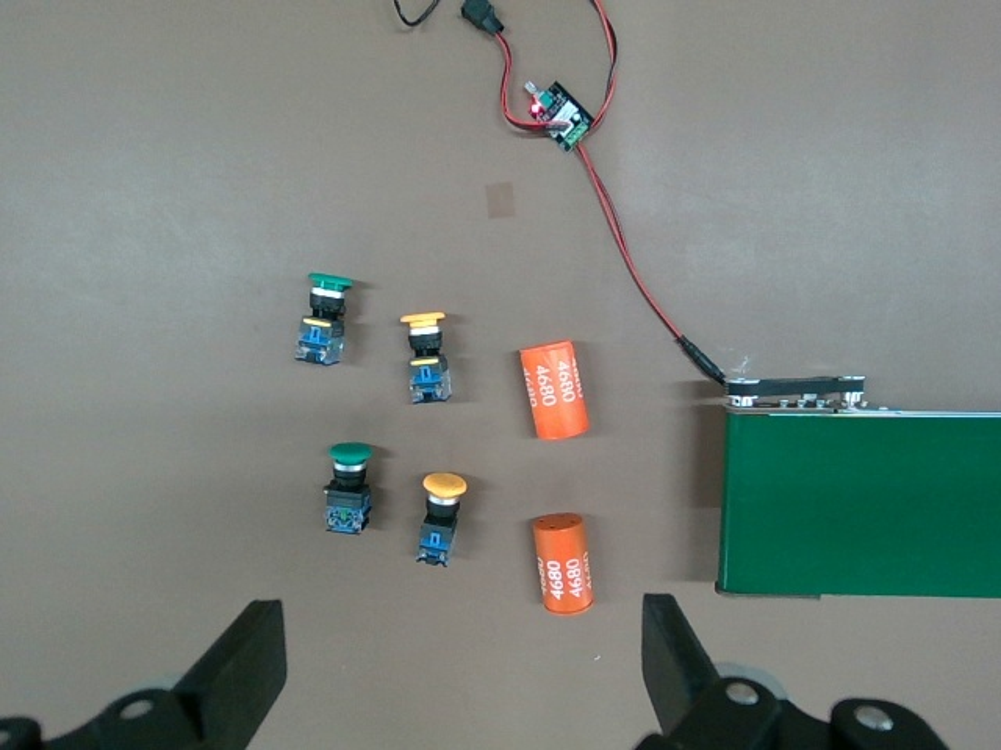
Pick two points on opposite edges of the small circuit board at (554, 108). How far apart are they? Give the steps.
Real size ≈ 6.3 cm
Edge pixels: (531, 82), (580, 137)
Size in the image = √((580 − 531)² + (137 − 82)²) = 74 px
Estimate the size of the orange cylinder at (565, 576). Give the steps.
Real size ≈ 8.5 cm
Edge pixels: (557, 515), (570, 612)
Size in the image = √((570 − 557)² + (612 − 515)²) = 98 px
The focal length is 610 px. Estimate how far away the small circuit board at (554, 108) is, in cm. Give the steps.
Depth = focal length × real size / size in the image = 610 × 6.3 / 74 = 51.9 cm
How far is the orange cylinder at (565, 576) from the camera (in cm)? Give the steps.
Depth = focal length × real size / size in the image = 610 × 8.5 / 98 = 52.9 cm
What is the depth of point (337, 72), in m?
0.53
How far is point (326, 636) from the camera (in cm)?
59.2
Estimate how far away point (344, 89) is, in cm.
52.7
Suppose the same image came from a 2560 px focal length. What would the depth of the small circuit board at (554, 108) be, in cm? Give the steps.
Depth = focal length × real size / size in the image = 2560 × 6.3 / 74 = 217.9 cm
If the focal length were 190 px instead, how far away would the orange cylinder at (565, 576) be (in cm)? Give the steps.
Depth = focal length × real size / size in the image = 190 × 8.5 / 98 = 16.5 cm
